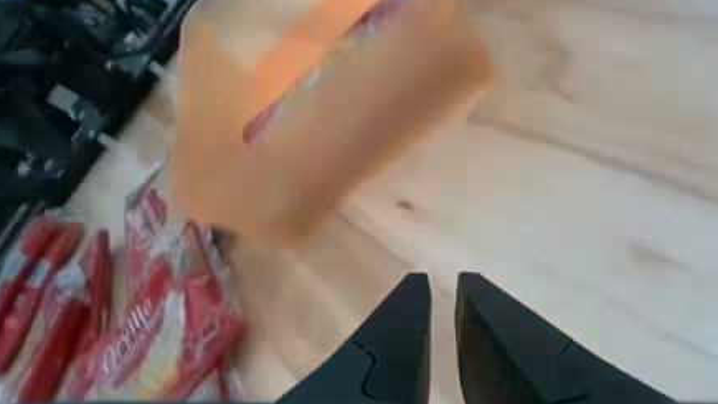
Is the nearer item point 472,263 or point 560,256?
point 560,256

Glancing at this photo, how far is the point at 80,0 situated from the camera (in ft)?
3.643

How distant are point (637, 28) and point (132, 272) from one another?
375mm

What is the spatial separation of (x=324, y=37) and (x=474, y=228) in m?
0.246

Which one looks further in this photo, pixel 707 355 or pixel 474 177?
pixel 474 177

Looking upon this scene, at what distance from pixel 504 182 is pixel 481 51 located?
0.080 meters

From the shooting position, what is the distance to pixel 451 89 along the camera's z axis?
280 millimetres

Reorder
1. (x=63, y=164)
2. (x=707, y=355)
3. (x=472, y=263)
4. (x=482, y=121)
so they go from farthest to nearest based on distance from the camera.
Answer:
1. (x=63, y=164)
2. (x=482, y=121)
3. (x=472, y=263)
4. (x=707, y=355)

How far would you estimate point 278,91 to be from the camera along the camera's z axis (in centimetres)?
42.3

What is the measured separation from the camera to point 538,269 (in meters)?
0.200

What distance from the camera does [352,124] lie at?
270 mm

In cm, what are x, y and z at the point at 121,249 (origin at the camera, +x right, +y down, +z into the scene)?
(-21.4, 4.4, 49.6)

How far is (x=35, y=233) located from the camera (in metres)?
0.605

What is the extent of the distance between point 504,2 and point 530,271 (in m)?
0.169

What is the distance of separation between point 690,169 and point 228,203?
20.1 centimetres

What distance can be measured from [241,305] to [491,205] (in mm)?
163

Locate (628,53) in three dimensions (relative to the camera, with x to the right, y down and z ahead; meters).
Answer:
(0.116, -0.064, 0.222)

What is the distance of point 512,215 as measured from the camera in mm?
221

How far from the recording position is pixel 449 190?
9.95 inches

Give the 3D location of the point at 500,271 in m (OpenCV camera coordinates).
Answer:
(0.057, 0.028, 0.211)

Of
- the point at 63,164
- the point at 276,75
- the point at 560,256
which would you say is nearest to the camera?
the point at 560,256

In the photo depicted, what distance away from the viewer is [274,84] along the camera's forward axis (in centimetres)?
43.3

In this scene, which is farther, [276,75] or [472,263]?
[276,75]
